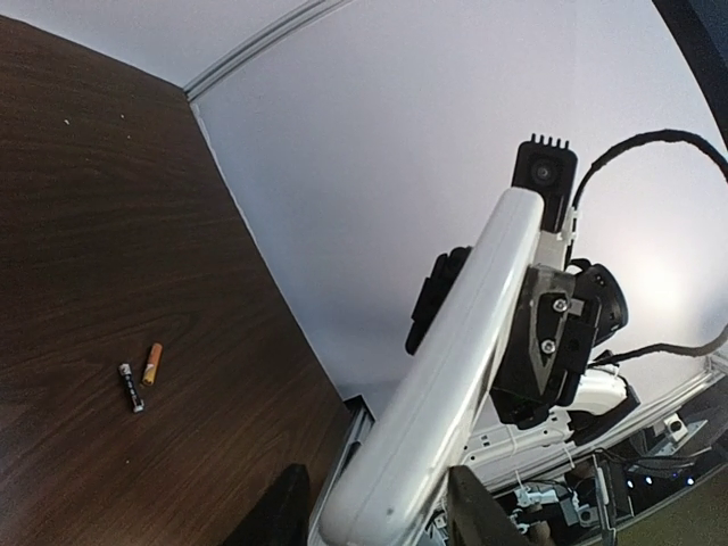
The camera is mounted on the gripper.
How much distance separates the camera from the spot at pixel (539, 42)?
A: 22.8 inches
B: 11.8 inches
A
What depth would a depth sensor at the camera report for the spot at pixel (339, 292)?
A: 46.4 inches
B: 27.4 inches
B
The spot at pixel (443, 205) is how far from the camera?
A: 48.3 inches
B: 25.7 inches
B
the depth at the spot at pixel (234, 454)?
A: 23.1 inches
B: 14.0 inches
B
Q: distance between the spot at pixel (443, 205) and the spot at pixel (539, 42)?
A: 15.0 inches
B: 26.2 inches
A
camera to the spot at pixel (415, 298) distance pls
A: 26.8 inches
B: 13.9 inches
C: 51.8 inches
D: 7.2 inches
A
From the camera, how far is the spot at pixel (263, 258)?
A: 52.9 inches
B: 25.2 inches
B
